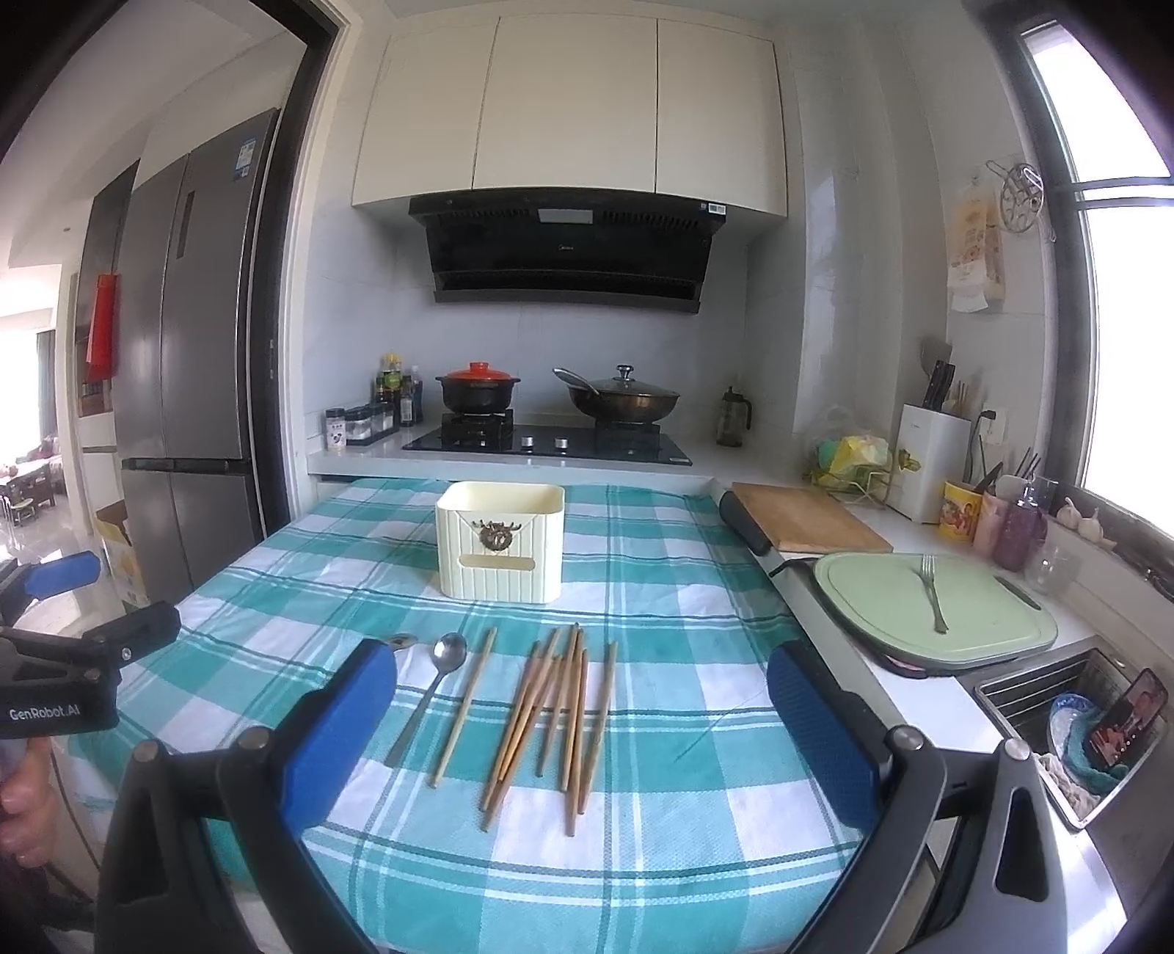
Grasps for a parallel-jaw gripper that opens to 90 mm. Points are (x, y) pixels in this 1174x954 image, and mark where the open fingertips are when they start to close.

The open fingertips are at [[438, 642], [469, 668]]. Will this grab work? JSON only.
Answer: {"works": true}

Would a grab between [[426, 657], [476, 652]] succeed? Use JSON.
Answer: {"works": true}

